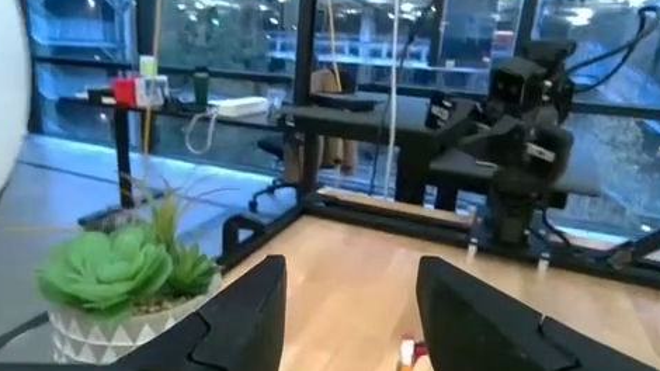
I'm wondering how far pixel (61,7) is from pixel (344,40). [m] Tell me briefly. roughly 2.65 meters
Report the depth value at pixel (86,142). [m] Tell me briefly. About 4.25 meters from the camera.
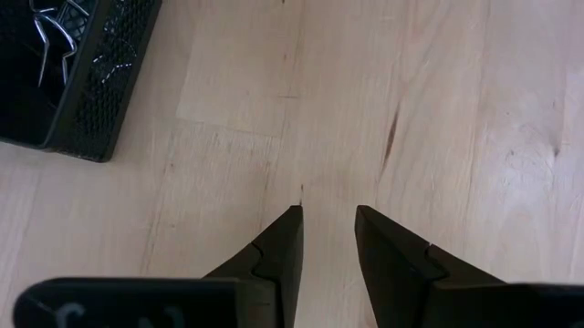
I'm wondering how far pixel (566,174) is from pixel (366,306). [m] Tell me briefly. roughly 0.12 meters
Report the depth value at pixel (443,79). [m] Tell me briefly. About 0.15 meters from the camera.
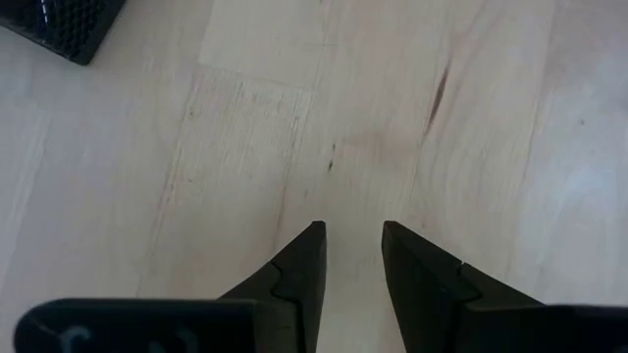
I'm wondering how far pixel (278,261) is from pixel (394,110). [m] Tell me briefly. roughly 0.08 meters
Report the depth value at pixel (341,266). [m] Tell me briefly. About 0.12 meters from the camera.
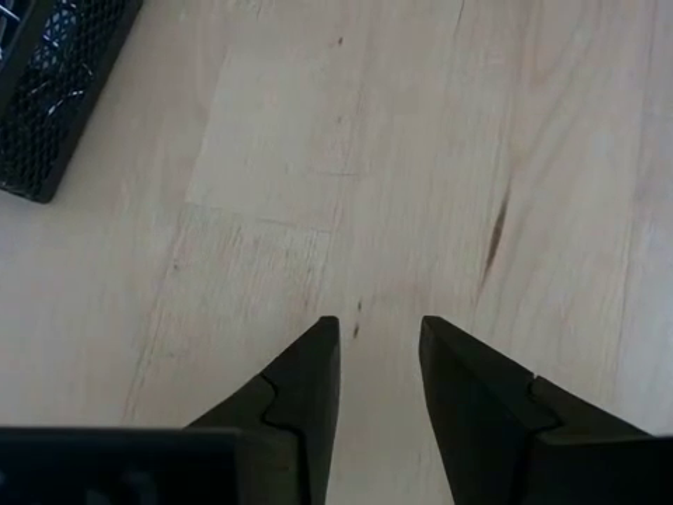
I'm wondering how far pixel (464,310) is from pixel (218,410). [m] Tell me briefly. roughly 0.09 meters
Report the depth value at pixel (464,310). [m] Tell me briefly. About 0.14 meters from the camera.
